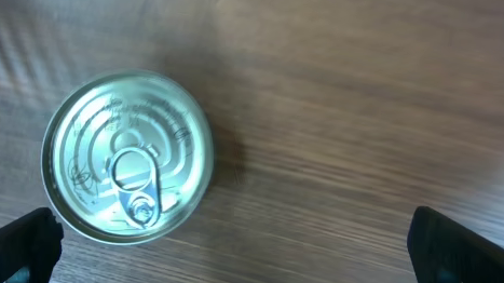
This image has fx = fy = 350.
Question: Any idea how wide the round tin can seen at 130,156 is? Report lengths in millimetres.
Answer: It measures about 76 millimetres.

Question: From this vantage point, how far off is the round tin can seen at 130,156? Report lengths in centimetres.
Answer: I'd say 15.6 centimetres.

